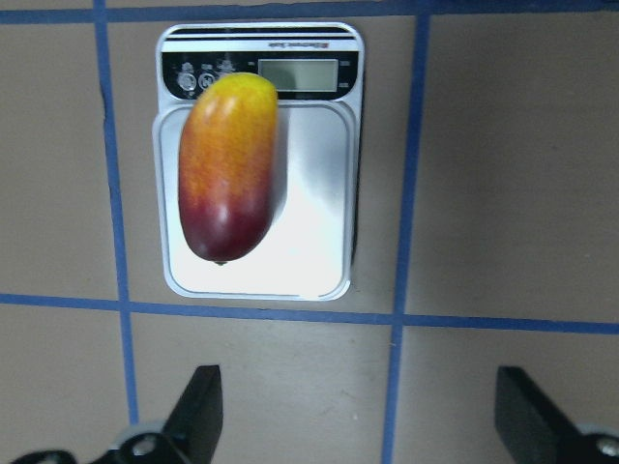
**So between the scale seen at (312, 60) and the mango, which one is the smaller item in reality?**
mango

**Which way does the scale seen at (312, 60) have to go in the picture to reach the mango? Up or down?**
down

